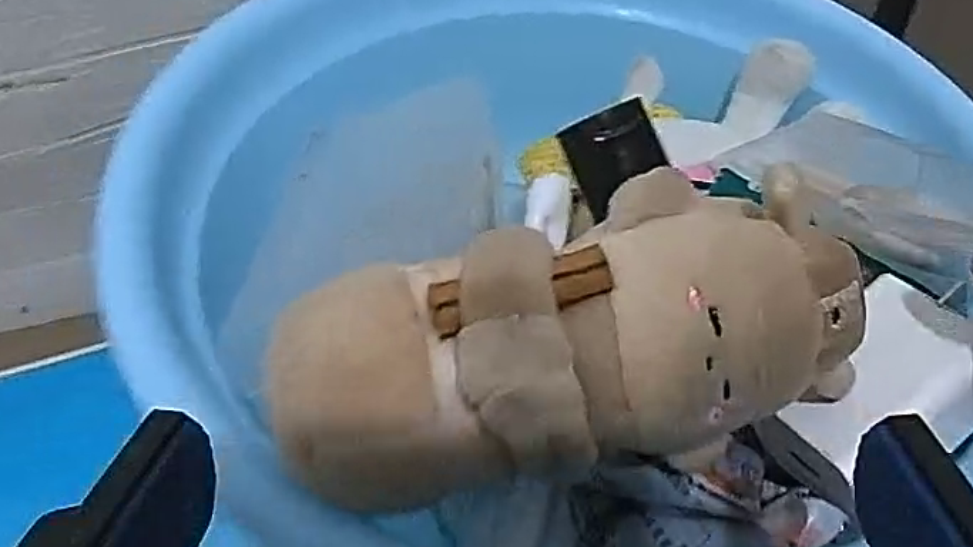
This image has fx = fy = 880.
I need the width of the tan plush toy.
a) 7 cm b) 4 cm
b)
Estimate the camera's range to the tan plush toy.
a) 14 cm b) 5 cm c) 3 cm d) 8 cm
a)
